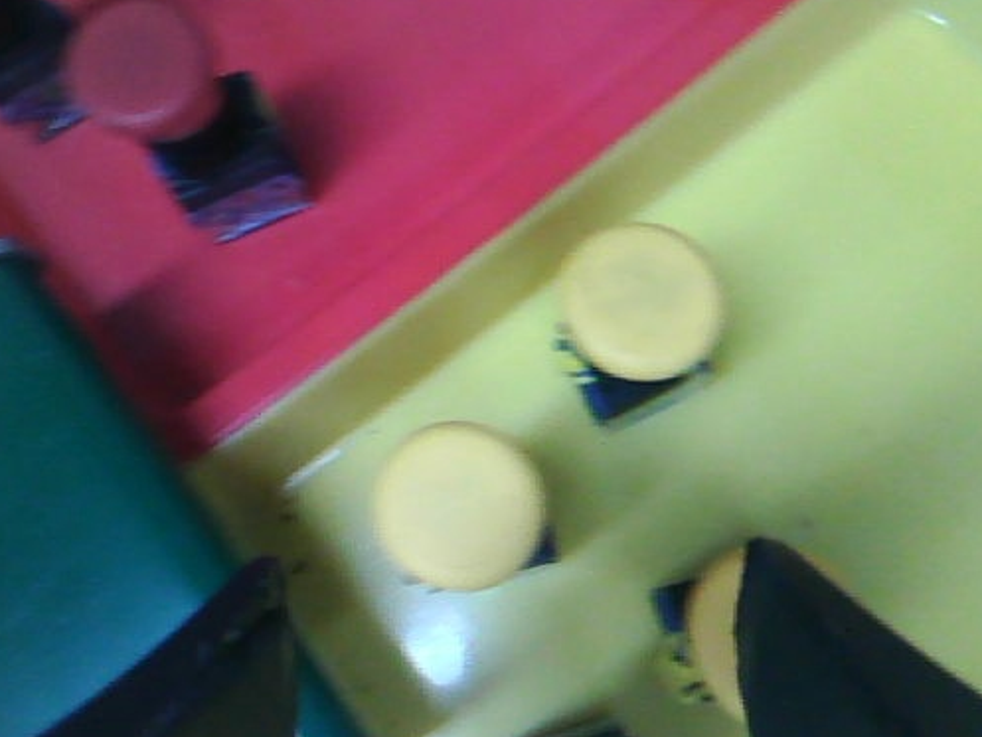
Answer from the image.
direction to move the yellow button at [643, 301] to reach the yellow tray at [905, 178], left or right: right
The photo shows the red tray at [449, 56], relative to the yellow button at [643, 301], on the left.
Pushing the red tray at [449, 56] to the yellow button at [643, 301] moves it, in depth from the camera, closer
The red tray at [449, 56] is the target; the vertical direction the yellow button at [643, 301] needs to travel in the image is up.
